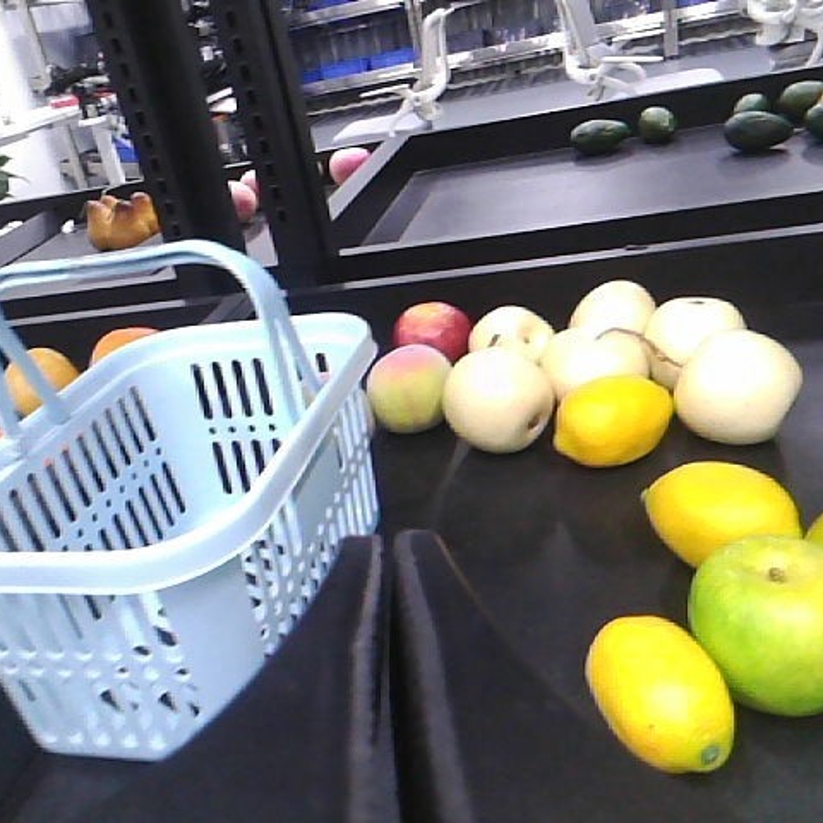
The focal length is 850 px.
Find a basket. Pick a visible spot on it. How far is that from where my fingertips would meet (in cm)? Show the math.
Where the fingertips would meet: at (383, 596), depth ≈ 12.0 cm
Basket: at (162, 566), depth ≈ 35.5 cm
Forward = object depth - fingertip depth = 35.5 - 12.0 = 23.5 cm
Right of the fingertips ≈ -9.2 cm
Down from the fingertips ≈ 4.6 cm
Straight-line distance = √(forward² + right² + down²) = √(23.5² + (-9.2)² + 4.6²) = 25.7 cm
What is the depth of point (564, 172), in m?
1.426
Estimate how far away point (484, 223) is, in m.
1.242
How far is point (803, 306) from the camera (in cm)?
79.6
